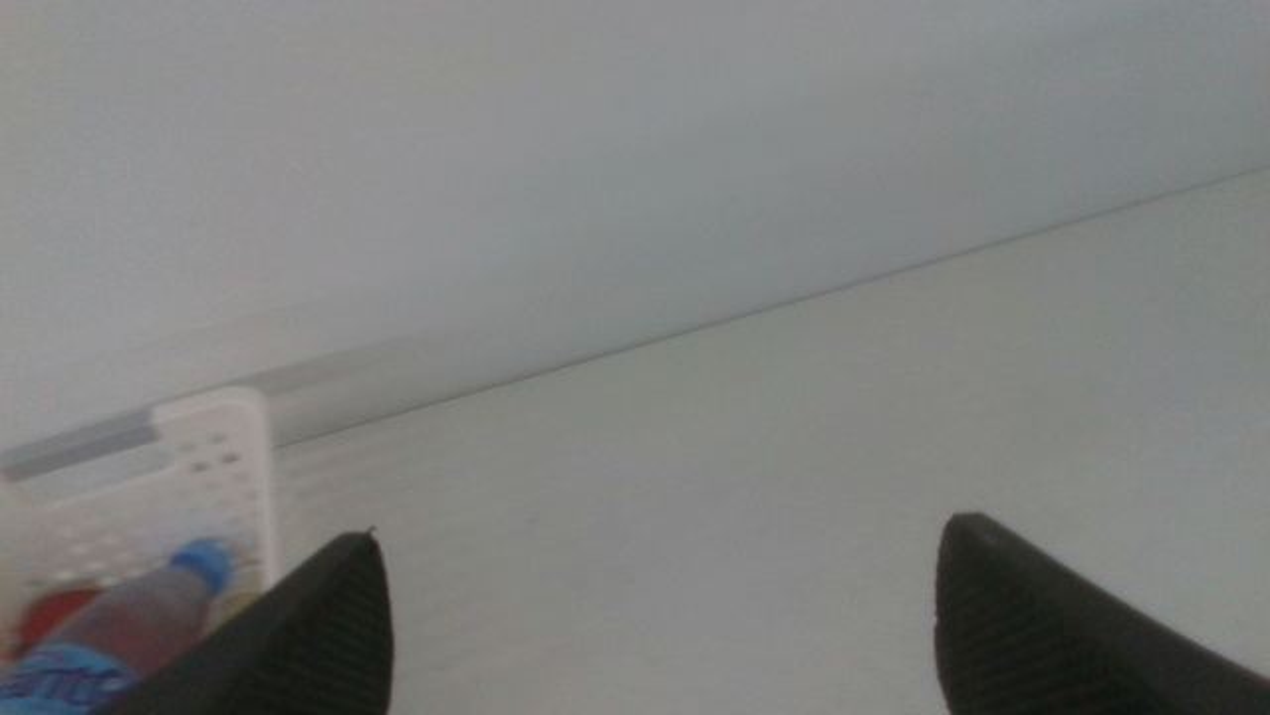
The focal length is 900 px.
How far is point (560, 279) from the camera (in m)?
0.594
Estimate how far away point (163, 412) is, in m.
0.454
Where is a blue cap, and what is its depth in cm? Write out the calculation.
Pixel: (201, 557)
Edge pixels: (184, 546), (230, 578)
Size in pixels = √((230 - 184)² + (578 - 546)²) = 56 px
Real size ≈ 3.1 cm
Distance = focal length × real size / size in pixels = 900 × 3.1 / 56 = 49.8 cm
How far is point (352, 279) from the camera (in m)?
0.543
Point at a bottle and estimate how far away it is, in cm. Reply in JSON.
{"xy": [116, 642], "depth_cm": 41.2}
